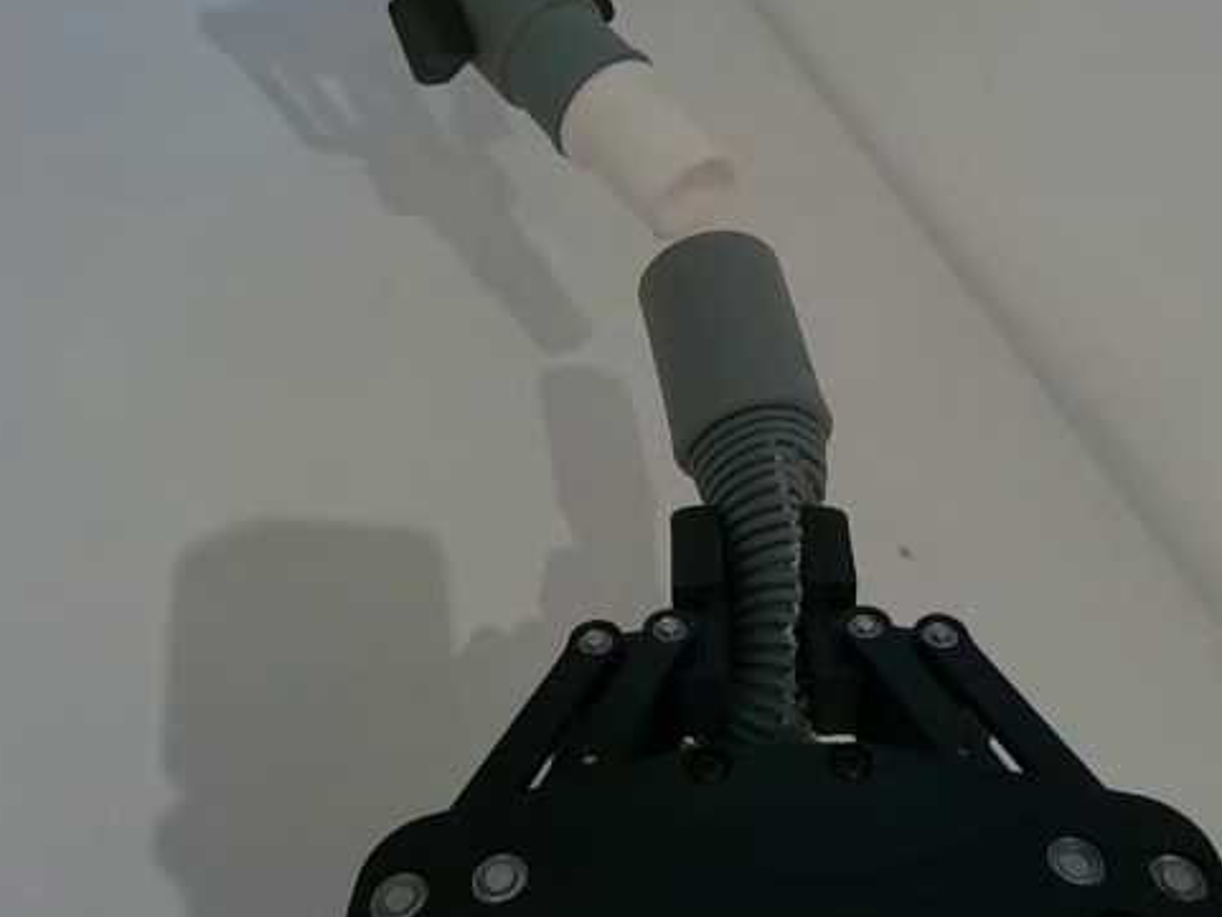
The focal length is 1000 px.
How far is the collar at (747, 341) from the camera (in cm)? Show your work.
True size ≈ 2.8 cm
Edge pixels: (656, 363), (802, 329)
Size in the image = sqrt((802 - 656)^2 + (363 - 329)^2) = 150 px
Depth = focal length * true size / size in the image = 1000 * 2.8 / 150 = 18.7 cm
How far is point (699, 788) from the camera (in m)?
0.114
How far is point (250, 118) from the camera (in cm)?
32.2
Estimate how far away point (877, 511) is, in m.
0.371
